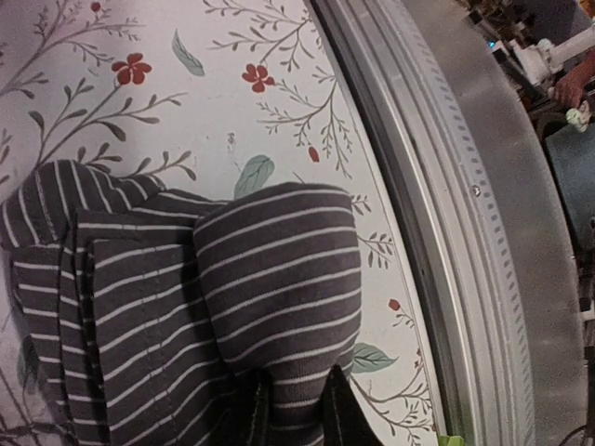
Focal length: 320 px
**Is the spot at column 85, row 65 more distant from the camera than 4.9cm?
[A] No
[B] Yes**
B

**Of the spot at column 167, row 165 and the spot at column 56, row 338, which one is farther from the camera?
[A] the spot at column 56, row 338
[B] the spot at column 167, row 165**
B

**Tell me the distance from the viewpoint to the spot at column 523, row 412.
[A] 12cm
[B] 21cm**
B

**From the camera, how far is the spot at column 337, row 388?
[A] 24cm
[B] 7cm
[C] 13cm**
B

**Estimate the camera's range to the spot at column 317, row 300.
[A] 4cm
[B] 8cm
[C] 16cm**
B

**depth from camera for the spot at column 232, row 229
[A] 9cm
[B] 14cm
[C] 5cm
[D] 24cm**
A

